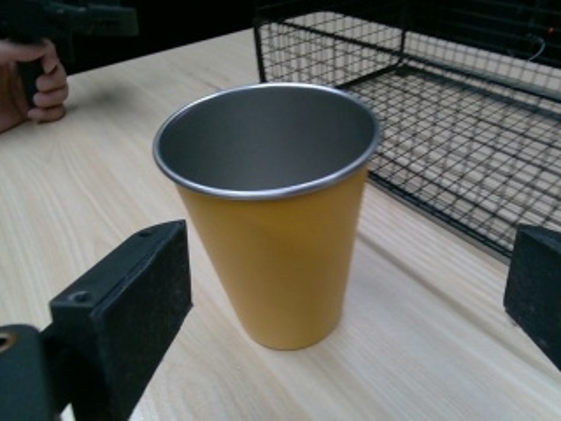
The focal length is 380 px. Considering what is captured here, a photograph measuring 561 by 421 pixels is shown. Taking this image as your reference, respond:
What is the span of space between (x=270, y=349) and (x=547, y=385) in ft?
0.443

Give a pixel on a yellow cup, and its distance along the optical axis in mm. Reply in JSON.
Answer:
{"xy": [277, 218], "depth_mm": 124}

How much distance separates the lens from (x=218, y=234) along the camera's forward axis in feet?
0.447

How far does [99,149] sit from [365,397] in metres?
0.323

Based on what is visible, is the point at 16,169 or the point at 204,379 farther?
the point at 16,169

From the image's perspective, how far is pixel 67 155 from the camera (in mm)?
370

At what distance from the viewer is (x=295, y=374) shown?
18.8 cm

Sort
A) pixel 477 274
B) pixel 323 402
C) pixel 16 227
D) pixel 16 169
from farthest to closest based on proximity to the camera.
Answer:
pixel 16 169 → pixel 16 227 → pixel 477 274 → pixel 323 402

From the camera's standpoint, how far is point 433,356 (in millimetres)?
187

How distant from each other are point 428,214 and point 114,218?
0.229 meters

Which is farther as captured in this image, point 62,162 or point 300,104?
point 62,162

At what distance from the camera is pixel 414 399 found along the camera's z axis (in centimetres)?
17.3

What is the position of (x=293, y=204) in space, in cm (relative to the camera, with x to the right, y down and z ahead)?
(0.4, -0.2, 12.0)

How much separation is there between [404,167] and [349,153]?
0.499 feet

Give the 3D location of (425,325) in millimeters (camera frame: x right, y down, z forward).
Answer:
(79, 62, 201)

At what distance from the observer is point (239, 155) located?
19.3cm

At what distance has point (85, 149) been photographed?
0.376 metres

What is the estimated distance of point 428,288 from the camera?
21.8 centimetres
